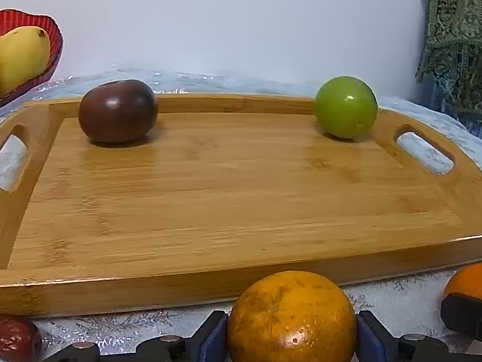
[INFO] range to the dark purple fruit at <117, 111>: 26.7 centimeters
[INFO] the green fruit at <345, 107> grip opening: 5.9 centimeters
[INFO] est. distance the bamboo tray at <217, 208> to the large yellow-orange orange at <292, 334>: 12.6 centimeters
